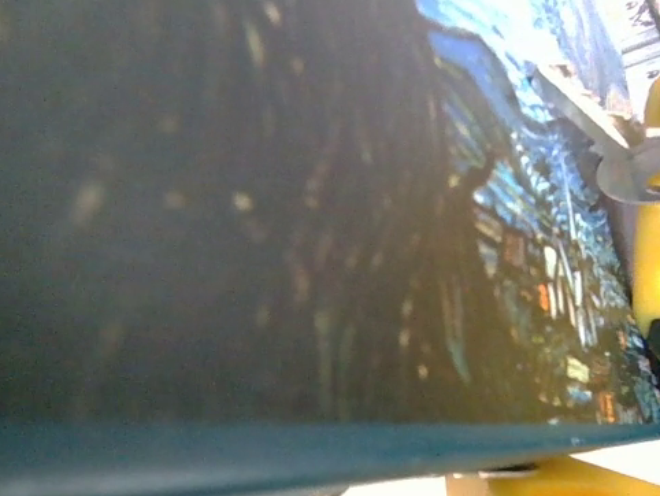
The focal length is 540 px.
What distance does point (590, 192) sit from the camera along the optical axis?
79 mm

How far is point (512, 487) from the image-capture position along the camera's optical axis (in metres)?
0.07

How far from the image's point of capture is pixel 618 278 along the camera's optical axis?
0.274ft

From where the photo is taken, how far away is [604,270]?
7.9cm

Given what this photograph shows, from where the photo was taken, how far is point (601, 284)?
0.08 metres

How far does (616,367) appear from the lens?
0.08 m

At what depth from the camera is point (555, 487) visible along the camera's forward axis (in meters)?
0.07

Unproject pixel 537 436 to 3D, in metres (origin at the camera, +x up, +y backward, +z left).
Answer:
(-0.020, -0.056, -0.022)

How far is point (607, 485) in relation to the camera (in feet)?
0.23

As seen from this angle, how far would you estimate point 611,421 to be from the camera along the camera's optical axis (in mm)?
71
